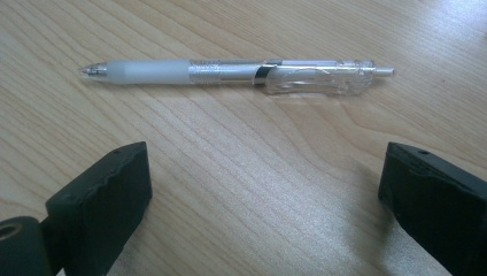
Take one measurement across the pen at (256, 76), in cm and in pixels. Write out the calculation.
Actual span ≈ 14.7 cm
Edge pixels: (83, 76), (391, 76)
Span in pixels = 391 − 83 = 308 px
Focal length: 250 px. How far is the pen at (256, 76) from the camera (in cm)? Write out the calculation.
Depth = focal length × actual span / span in pixels = 250 × 14.7 / 308 = 11.9 cm
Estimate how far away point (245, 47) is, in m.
0.134
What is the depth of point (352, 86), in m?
0.117
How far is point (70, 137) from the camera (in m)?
0.111
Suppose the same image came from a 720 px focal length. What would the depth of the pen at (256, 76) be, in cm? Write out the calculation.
Depth = focal length × actual span / span in pixels = 720 × 14.7 / 308 = 34.4 cm
